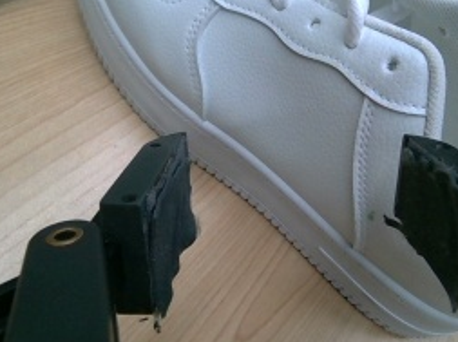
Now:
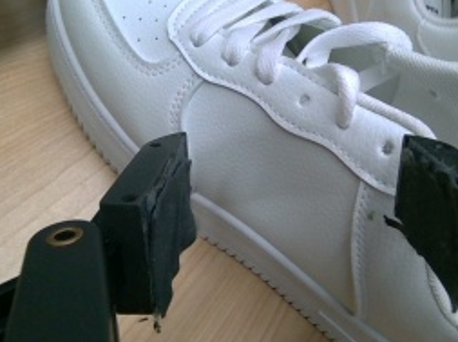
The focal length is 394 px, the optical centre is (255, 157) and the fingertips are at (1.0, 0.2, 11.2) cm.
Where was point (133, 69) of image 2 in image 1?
out of view
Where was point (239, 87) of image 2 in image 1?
[254, 13]
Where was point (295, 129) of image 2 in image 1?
[305, 51]
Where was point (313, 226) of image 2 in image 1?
[317, 150]
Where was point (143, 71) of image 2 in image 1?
out of view
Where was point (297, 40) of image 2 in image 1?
out of view
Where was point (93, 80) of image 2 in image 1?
[114, 10]
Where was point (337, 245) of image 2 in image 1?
[339, 167]
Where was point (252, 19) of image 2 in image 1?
out of view
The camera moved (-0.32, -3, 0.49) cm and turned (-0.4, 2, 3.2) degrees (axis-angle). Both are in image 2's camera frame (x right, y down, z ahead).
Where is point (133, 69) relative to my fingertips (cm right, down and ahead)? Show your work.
Match in image 1: out of view, so can't triangulate
Depth by eye: about 15.6 cm
Right of the camera = (x - centre x) * depth / focal length = (133 - 255) * 15.6 / 394 = -4.8 cm
Down from the camera = (y - centre y) * depth / focal length = (69 - 157) * 15.6 / 394 = -3.5 cm
Offset = (right, down, depth) - fingertips = (-4.8, -3.5, 15.6) - (1.0, 0.2, 11.2) = (-5.8, -3.7, 4.4) cm
If I closed now, would that point be between the fingertips? no
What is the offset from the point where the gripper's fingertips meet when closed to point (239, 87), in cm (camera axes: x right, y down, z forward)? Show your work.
Match in image 1: (254, 13)
Lens distortion: small
Corrected for the turn = (254, 13) rotated by (0.4, -2, -3.2) degrees = (232, 10)
Shift in y = 10 - 87 = -77 px
Pixels from centre = 10 - 157 = -147 px
Depth = (focal length * move down - pixels from centre * move ahead) / shift = (394 * (-3) - (-147) * 0.49) / (-77) = (-1182 - (-72.03)) / (-77) = -1109.97 / (-77) = 14.4 cm
Right of the camera = (x - centre x) * depth / focal length = (239 - 255) * 14.4 / 394 = -0.6 cm
Down from the camera = (y - centre y) * depth / focal length = (87 - 157) * 14.4 / 394 = -2.6 cm
Offset = (right, down, depth) - fingertips = (-0.6, -2.6, 14.4) - (1.0, 0.2, 11.2) = (-1.6, -2.8, 3.2) cm
If I closed now, would that point be between the fingertips? no
